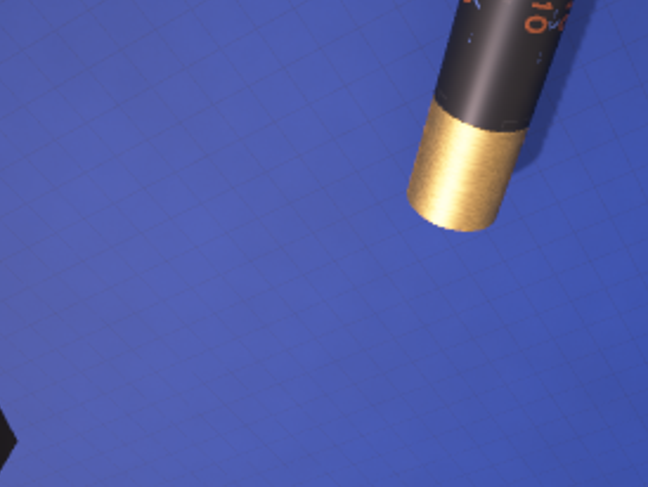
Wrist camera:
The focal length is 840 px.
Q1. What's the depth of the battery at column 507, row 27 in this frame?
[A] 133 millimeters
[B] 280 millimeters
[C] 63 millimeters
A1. [A]

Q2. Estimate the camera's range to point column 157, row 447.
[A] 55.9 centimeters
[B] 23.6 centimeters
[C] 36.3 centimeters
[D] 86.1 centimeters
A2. [B]

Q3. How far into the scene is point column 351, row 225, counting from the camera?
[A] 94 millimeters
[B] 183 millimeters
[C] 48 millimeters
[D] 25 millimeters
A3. [B]

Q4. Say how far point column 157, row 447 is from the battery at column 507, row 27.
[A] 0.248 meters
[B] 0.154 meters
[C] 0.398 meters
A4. [B]

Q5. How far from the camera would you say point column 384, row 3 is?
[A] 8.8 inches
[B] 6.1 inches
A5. [B]

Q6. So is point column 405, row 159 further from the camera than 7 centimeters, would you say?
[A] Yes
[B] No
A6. [A]

